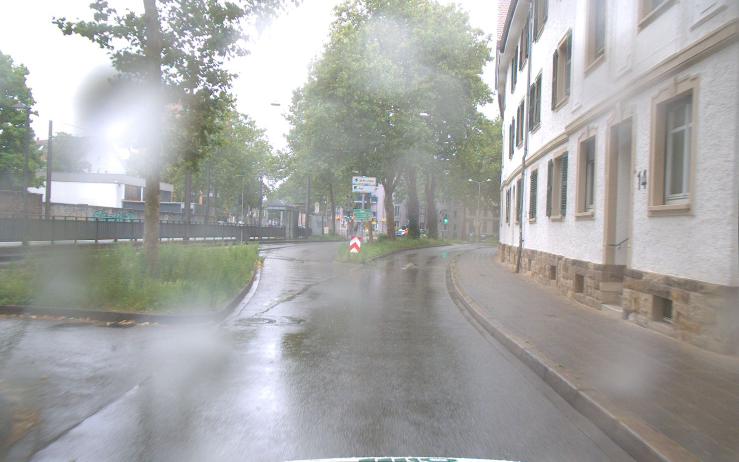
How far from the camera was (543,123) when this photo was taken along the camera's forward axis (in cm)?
1980

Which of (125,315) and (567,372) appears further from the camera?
(125,315)

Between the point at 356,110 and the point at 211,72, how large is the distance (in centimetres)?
2318

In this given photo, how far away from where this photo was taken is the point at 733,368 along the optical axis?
6.60 m

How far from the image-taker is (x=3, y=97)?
1603 inches

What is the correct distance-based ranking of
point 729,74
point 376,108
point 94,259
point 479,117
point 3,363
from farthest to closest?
point 479,117 → point 376,108 → point 94,259 → point 729,74 → point 3,363

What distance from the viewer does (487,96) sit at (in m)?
54.0

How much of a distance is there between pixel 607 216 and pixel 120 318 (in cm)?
889

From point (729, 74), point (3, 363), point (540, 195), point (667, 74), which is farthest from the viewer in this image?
point (540, 195)

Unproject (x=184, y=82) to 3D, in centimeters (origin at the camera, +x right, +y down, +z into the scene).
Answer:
(-412, -297, 1338)

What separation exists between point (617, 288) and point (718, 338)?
420cm

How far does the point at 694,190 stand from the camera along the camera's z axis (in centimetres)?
844

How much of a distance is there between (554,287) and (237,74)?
9.56 meters

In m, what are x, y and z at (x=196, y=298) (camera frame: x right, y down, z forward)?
(-2.92, 1.12, 10.14)

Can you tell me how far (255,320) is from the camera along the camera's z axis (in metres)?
10.3

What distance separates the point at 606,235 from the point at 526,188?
11.0 metres

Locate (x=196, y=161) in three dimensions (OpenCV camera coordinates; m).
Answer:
(-4.27, -1.50, 14.82)

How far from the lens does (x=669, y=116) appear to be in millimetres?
9628

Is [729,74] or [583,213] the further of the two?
[583,213]

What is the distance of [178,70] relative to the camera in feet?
47.5

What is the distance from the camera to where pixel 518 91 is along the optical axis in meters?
27.0

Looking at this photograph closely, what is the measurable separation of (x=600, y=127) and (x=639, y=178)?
2.50 meters

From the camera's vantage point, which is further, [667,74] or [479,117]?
[479,117]
